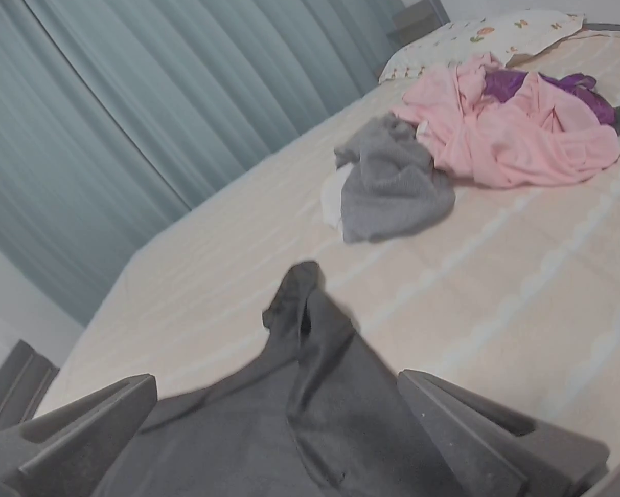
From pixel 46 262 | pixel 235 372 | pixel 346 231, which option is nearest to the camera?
pixel 235 372

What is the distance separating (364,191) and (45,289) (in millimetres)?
2612

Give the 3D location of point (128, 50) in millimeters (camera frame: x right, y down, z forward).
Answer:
(-911, -1044, 971)

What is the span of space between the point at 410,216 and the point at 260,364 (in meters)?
0.23

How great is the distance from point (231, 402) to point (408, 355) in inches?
7.05

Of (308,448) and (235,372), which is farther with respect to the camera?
(235,372)

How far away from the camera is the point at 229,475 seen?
0.18m

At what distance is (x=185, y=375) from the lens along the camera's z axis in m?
0.32

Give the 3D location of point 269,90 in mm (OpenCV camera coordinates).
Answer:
(-195, -826, 1252)

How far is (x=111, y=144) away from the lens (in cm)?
119.1

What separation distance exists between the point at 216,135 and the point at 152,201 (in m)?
0.57

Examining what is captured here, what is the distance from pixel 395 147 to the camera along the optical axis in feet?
1.02

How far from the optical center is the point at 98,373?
0.44m

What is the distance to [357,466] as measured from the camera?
0.15 metres

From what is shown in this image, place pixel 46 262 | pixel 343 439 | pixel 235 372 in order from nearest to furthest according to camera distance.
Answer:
pixel 343 439
pixel 235 372
pixel 46 262

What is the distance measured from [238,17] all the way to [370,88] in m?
0.81

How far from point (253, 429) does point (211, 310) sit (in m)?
0.24

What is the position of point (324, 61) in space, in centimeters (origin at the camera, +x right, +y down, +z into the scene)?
(10.5, -97.9, 122.5)

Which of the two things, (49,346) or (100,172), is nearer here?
(100,172)

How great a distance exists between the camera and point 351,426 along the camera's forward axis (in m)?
0.18

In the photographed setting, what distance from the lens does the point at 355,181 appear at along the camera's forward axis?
0.36 metres

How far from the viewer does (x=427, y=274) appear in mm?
257
